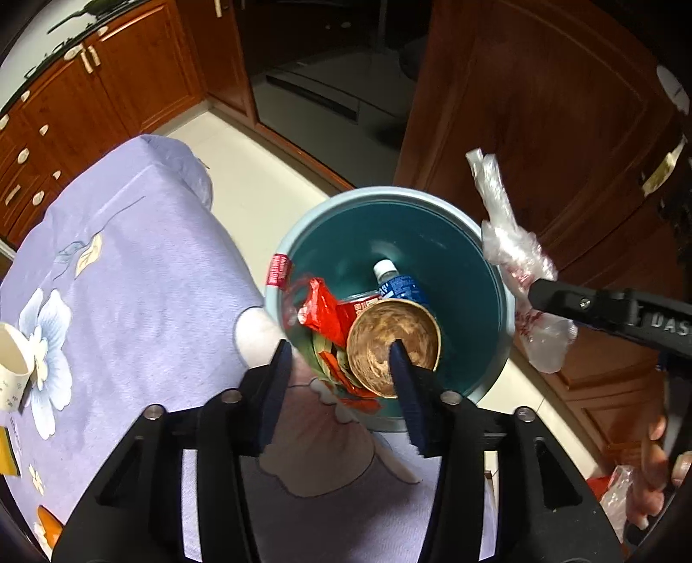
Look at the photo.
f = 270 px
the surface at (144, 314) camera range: 15.0 cm
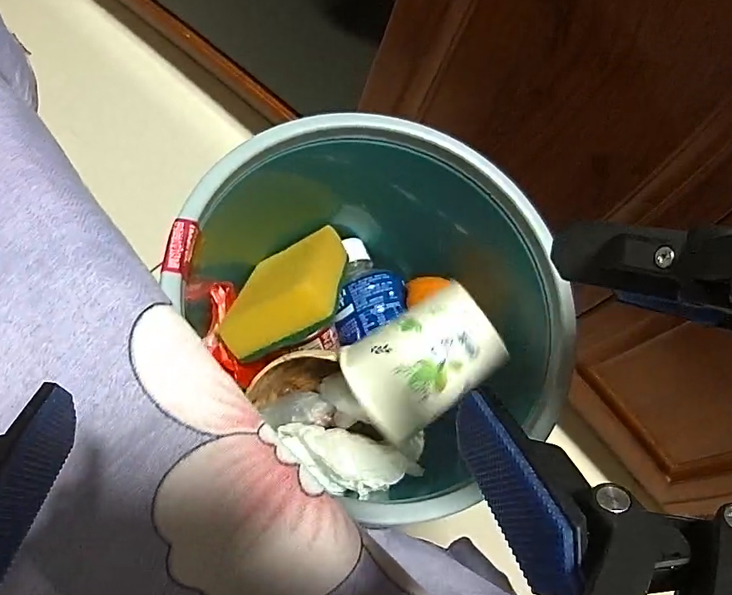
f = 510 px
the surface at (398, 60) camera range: 49.9 cm
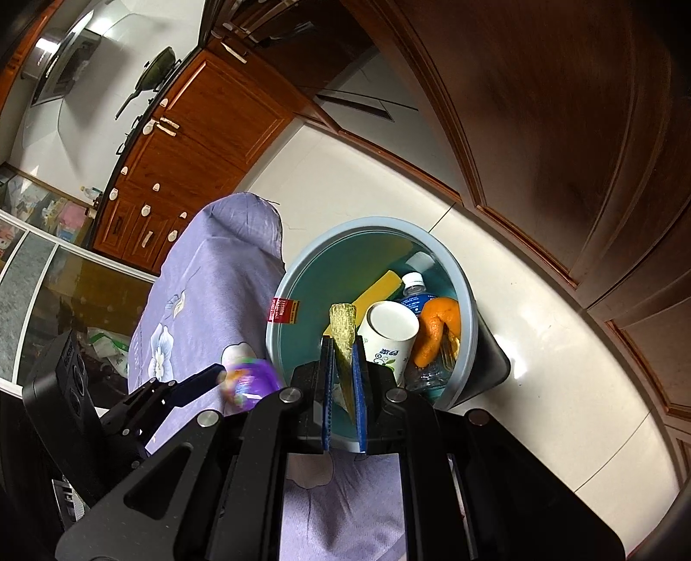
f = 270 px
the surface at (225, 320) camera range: 28.3 cm
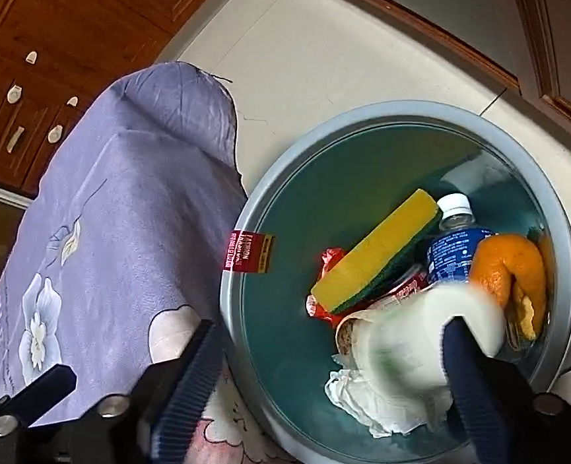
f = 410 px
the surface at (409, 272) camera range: 31.6 cm
